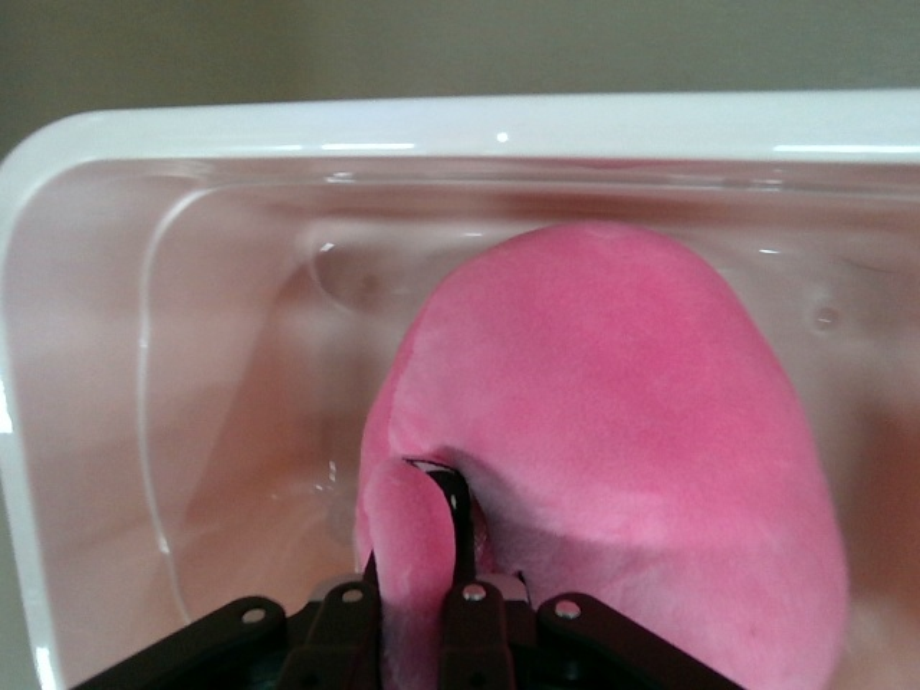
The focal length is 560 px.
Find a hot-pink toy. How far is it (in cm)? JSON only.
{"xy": [614, 410], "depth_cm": 15.2}
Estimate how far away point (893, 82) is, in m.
0.203
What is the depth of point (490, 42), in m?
0.239
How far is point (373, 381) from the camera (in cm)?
28.5
